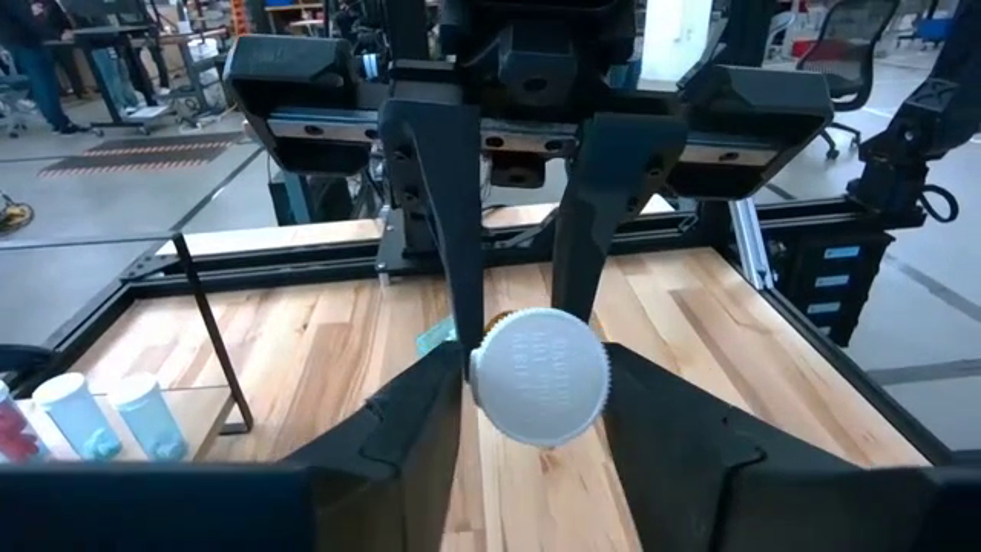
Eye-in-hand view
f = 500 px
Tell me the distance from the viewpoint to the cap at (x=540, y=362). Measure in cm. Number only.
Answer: 9.6
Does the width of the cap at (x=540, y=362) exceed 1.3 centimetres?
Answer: yes
